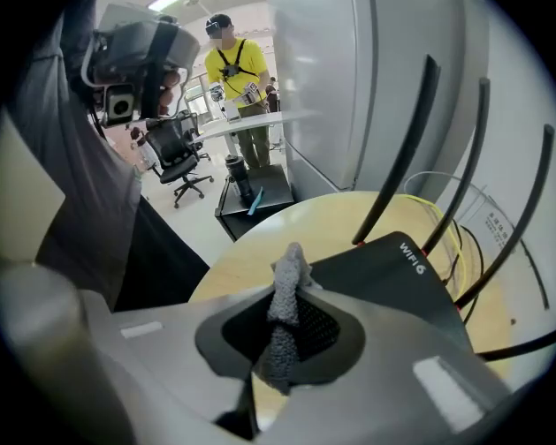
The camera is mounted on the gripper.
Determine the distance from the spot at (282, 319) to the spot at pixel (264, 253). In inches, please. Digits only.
4.5
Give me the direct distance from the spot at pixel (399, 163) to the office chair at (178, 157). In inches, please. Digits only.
88.7
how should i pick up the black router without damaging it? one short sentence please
hold it by its flat body rather than the antennas, and watch out for the attached cables.
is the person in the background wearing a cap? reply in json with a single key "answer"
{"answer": "yes"}
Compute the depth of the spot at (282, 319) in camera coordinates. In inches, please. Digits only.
3.2
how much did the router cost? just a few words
can't tell from the photo
